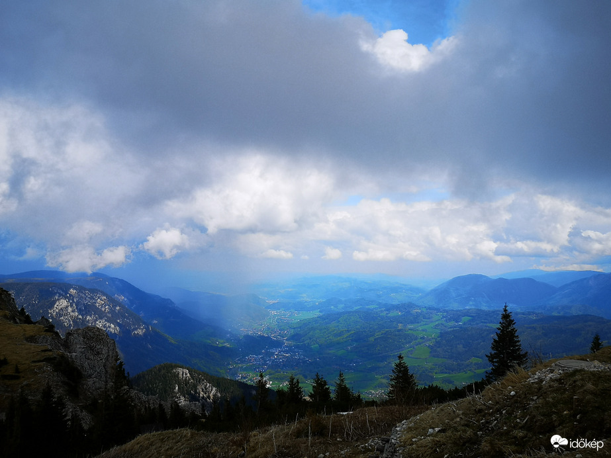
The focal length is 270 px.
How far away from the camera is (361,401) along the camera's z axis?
46.8 m

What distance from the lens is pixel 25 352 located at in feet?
198

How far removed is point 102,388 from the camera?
2623 inches

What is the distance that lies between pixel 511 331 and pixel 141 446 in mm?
58831

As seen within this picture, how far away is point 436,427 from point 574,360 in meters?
6.63

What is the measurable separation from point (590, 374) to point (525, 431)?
3.24 meters

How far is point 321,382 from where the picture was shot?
223ft

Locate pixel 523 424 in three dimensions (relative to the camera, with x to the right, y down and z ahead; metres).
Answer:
(6.02, 5.39, 7.49)

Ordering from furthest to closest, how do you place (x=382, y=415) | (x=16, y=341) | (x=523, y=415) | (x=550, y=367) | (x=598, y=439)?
(x=16, y=341), (x=382, y=415), (x=550, y=367), (x=523, y=415), (x=598, y=439)

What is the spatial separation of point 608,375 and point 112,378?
293 feet

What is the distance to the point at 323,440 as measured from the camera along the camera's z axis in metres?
13.2

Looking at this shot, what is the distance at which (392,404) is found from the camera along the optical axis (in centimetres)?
2397

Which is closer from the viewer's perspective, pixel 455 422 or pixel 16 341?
pixel 455 422

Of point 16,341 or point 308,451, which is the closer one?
point 308,451

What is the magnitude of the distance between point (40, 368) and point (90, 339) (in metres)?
26.3

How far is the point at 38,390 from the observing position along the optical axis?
49.8 meters

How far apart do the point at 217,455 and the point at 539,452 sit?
1409cm

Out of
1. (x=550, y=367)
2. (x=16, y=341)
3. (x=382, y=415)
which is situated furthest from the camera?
(x=16, y=341)

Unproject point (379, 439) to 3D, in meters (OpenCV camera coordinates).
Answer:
(3.13, 8.88, 11.48)

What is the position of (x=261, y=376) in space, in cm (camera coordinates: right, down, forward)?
(-1152, 3842, 7056)

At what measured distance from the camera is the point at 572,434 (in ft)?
21.7

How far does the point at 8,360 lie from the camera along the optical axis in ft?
182
